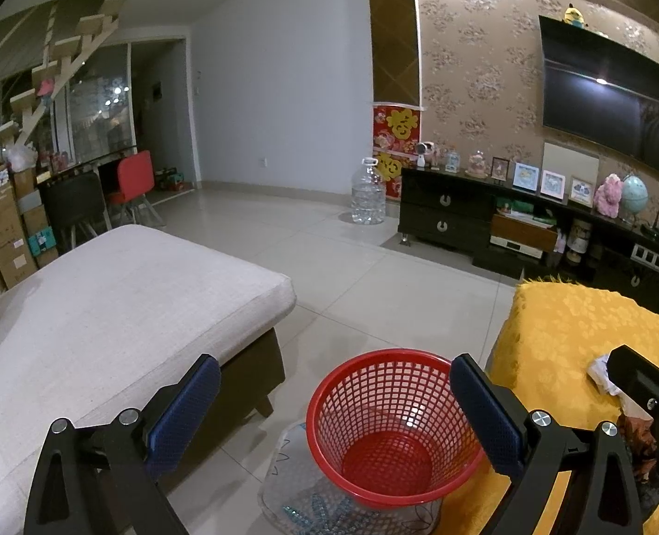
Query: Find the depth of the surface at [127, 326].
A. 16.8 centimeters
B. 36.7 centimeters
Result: B
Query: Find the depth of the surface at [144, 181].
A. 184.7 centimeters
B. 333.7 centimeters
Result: A
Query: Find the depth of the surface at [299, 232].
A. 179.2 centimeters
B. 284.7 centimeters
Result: A
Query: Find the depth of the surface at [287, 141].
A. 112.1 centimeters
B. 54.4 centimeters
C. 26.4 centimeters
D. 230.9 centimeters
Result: D
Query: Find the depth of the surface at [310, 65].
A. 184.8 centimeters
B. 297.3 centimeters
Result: A
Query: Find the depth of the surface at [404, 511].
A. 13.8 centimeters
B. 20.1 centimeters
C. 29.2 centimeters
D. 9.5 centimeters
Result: C
